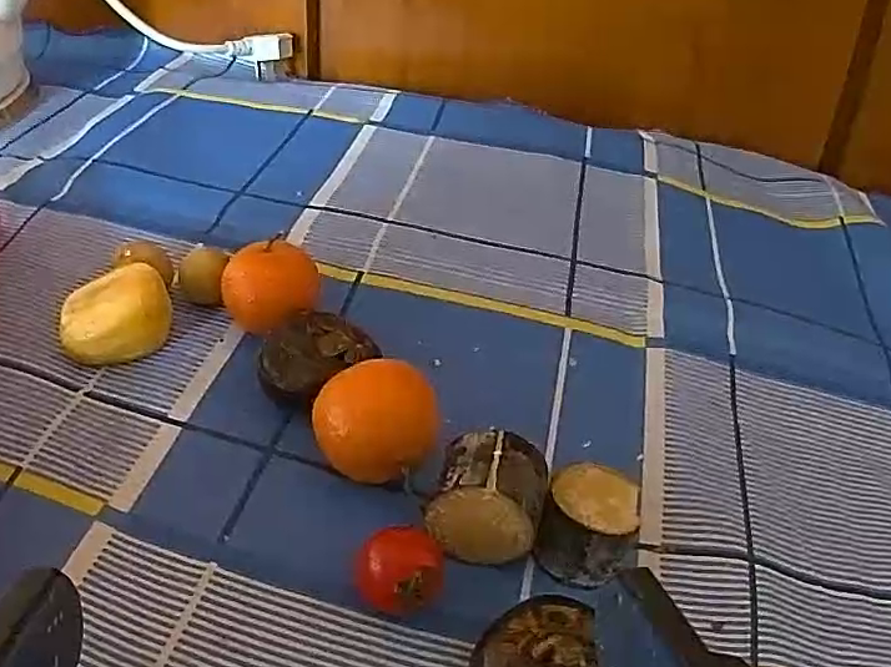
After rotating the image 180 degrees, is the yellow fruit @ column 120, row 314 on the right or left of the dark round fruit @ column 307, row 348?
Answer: right
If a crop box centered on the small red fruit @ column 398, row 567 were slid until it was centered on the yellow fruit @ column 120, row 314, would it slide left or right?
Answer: left
